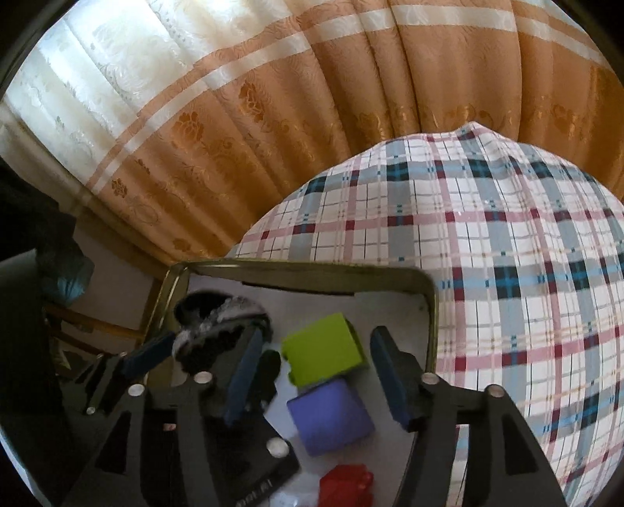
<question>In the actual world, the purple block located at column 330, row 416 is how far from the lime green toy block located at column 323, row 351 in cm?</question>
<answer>4cm</answer>
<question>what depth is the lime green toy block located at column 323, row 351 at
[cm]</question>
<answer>12cm</answer>
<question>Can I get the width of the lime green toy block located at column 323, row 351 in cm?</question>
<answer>4cm</answer>
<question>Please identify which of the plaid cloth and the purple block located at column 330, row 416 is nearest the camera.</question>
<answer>the purple block</answer>
